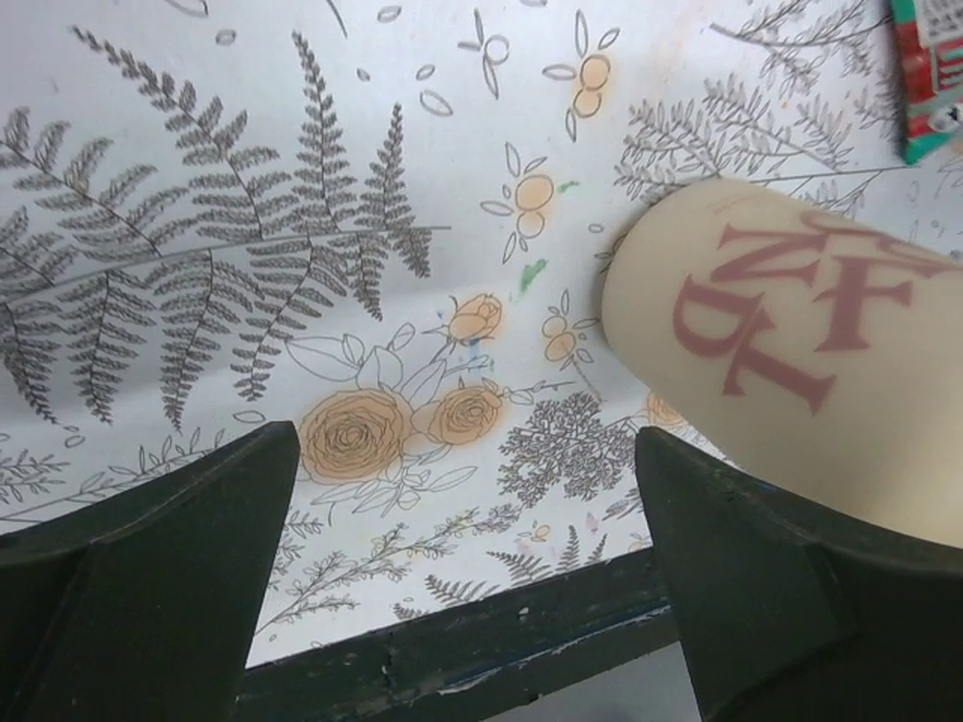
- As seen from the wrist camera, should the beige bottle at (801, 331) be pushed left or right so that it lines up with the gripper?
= left
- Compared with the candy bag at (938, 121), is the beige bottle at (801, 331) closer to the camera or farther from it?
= closer
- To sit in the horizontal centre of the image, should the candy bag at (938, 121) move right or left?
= left
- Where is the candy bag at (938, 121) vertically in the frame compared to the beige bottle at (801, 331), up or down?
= up
